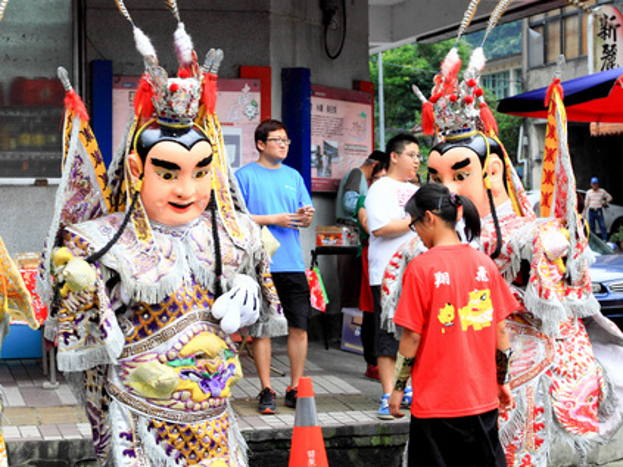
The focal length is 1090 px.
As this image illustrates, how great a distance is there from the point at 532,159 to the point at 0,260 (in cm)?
3064

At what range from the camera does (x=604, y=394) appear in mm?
5345

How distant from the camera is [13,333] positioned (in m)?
8.20

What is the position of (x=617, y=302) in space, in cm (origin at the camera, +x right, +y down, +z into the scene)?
(349, 79, 1252)

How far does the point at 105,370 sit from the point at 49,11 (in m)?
5.09

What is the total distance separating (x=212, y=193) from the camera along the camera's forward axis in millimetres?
4802

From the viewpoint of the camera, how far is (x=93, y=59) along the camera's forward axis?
29.1ft

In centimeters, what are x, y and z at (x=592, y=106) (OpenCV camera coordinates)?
(263, -118, 1027)

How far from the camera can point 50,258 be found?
176 inches

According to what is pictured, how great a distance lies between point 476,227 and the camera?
4.67 meters

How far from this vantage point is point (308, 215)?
7.05 m

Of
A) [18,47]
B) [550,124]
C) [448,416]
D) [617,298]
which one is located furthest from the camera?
[617,298]

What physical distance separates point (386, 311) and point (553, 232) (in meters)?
0.90

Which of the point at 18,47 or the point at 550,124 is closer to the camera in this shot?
the point at 550,124

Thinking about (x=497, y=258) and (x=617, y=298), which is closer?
(x=497, y=258)

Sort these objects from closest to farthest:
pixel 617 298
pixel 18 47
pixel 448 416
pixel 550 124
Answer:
pixel 448 416 → pixel 550 124 → pixel 18 47 → pixel 617 298

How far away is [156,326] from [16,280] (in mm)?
766

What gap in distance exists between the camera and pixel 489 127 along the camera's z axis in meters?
5.56

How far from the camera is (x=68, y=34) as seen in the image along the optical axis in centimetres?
890

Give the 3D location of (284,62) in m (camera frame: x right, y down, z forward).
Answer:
(-0.23, -1.50, 9.63)

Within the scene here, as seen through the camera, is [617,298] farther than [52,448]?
Yes

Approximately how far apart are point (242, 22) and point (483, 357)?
5.49m

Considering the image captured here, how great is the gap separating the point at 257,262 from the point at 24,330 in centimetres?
386
